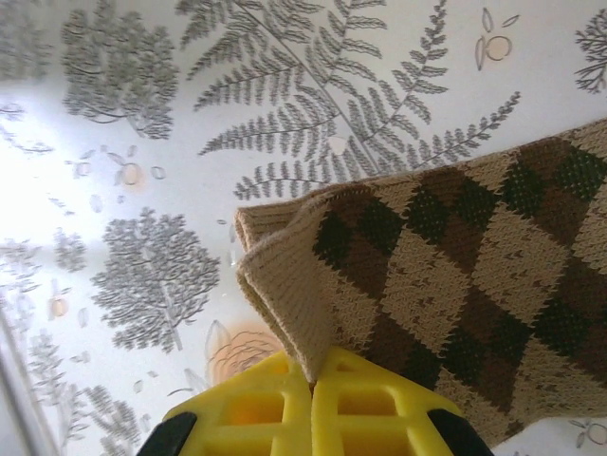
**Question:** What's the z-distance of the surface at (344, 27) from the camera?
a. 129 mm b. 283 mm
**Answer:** a

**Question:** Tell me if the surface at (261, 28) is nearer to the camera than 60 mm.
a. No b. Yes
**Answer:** a

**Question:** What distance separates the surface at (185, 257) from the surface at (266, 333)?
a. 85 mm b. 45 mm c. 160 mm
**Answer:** b

